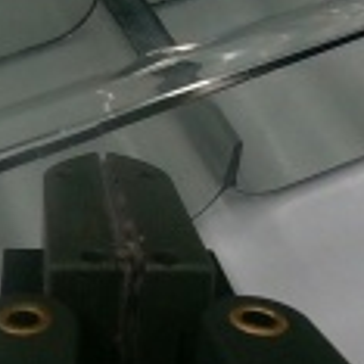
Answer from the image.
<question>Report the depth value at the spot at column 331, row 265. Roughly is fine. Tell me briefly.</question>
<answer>Its depth is about 141 millimetres.</answer>
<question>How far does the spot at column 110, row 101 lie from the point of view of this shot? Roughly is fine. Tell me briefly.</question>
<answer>I'd estimate 103 millimetres.</answer>
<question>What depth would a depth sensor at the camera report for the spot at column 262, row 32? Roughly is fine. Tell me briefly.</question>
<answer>I'd estimate 111 millimetres.</answer>
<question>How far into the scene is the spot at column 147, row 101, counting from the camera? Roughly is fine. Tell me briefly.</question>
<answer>About 104 millimetres.</answer>
